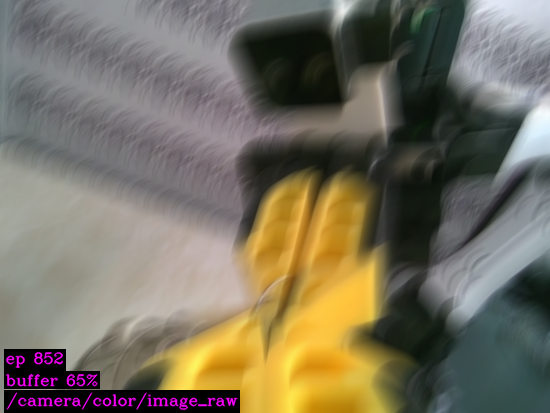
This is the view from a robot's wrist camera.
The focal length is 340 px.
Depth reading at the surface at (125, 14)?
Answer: ~57.5 cm
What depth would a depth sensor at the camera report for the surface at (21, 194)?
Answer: ~51.7 cm
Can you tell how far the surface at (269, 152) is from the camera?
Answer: ~16.7 cm
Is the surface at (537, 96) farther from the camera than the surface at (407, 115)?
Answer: yes
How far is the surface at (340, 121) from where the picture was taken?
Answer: ~16.1 cm
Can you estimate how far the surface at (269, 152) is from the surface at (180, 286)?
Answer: ~37.1 cm
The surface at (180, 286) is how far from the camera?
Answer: ~48.6 cm
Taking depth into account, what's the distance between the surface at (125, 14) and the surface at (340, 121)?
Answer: ~58.0 cm
